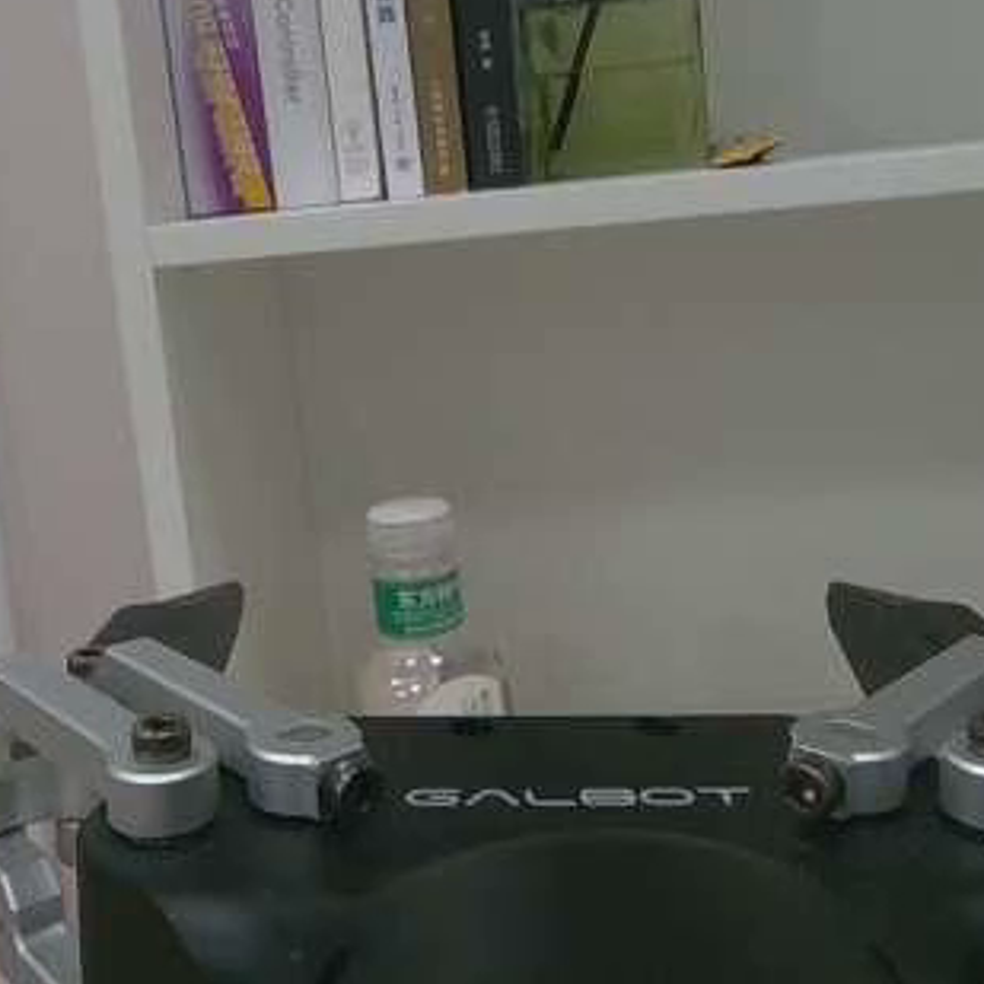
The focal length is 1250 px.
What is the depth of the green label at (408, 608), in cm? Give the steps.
Physical size: about 3.8 cm
Edges: (378, 611), (460, 604)
Apparent size = sqrt((460 - 378)^2 + (611 - 604)^2) = 82 px
Distance from the camera = focal length * physical size / apparent size = 1250 * 3.8 / 82 = 57.9 cm
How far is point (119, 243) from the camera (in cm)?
54.1
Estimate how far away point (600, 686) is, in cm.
80.3
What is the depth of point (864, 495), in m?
0.774
